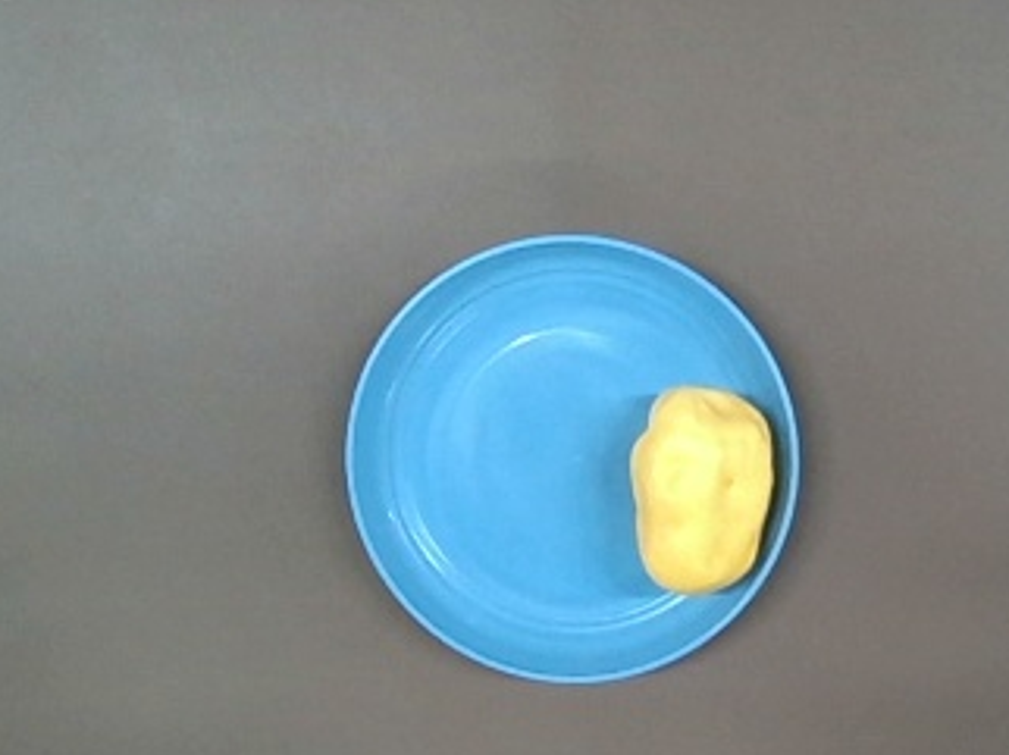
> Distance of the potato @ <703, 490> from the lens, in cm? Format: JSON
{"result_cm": 50.8}
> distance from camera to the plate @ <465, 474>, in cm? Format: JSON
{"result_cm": 55.4}
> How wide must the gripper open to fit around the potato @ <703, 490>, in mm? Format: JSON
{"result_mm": 60}
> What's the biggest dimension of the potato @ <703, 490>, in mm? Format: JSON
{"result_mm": 87}
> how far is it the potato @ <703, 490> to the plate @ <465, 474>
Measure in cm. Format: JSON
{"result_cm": 11.7}
